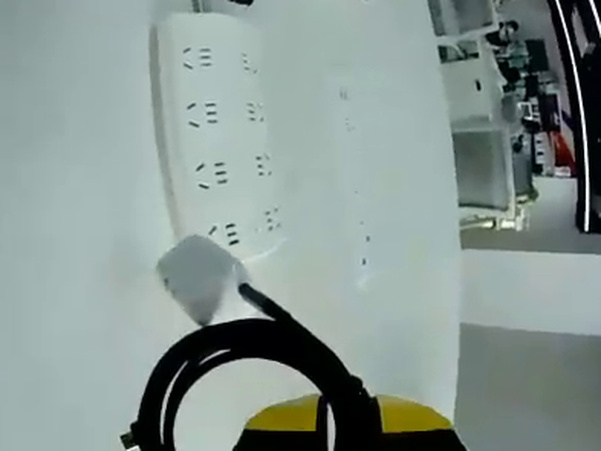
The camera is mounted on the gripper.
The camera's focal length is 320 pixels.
Q: the surface at (367,358) or the surface at (272,181) nearer to camera
A: the surface at (272,181)
Q: Depth-wise, how much farther is the surface at (539,54) than the surface at (176,363)? No need to be exact.
A: 310 cm
Q: How distant is the surface at (228,404) from the surface at (272,181)? No need to be exact.
A: 20 cm
Q: Is the surface at (277,275) or the surface at (347,130) the nearer one?
A: the surface at (277,275)
